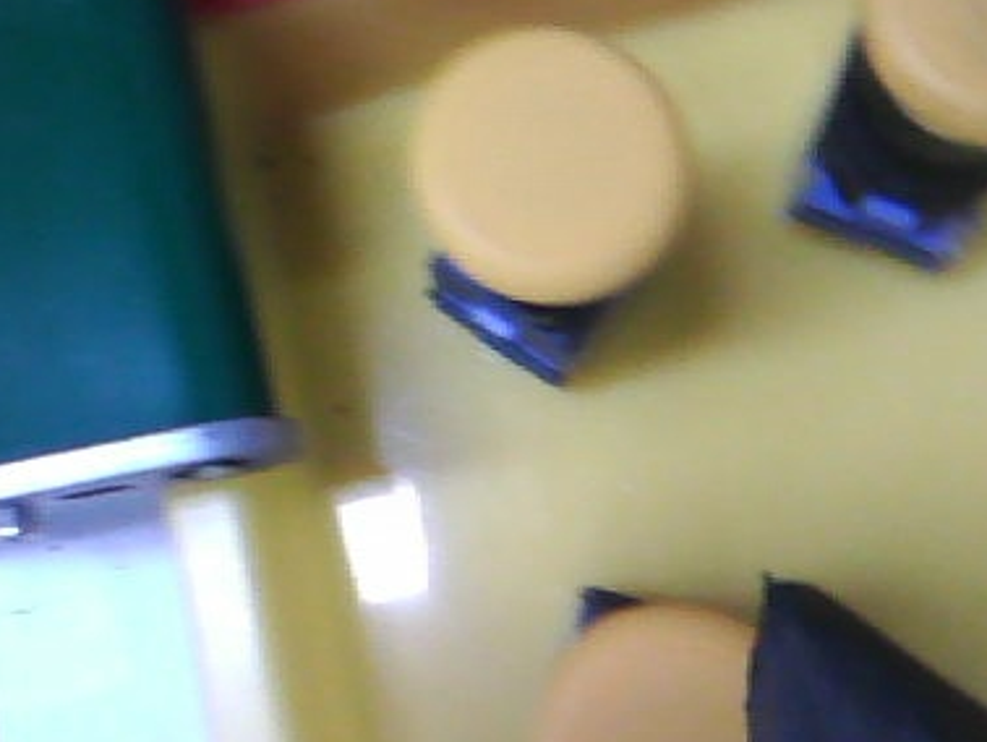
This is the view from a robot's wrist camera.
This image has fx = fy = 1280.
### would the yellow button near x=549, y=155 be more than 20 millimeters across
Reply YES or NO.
YES

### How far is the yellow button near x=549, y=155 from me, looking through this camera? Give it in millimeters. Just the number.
175

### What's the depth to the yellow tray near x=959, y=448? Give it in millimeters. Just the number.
234

